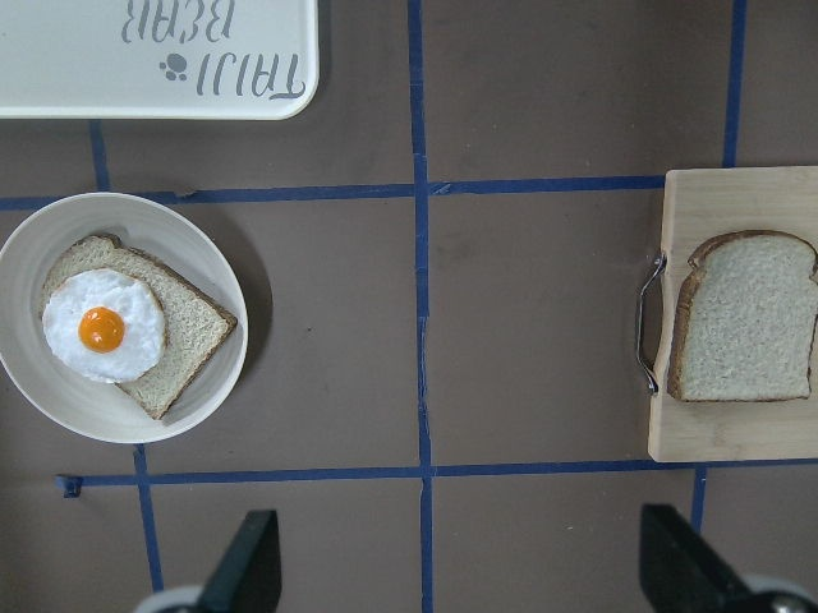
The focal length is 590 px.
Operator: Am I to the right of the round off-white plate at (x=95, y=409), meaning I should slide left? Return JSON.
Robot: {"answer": true}
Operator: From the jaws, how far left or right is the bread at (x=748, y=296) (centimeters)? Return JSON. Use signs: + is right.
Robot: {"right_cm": 24.5}
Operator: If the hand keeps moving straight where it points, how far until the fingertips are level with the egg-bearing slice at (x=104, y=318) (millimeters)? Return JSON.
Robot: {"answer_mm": 294}
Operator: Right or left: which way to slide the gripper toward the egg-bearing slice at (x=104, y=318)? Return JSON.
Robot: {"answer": "left"}
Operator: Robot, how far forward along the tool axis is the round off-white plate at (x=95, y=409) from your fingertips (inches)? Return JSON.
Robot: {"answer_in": 12.5}
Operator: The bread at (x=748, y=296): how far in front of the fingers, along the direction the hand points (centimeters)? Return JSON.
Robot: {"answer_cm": 30.0}
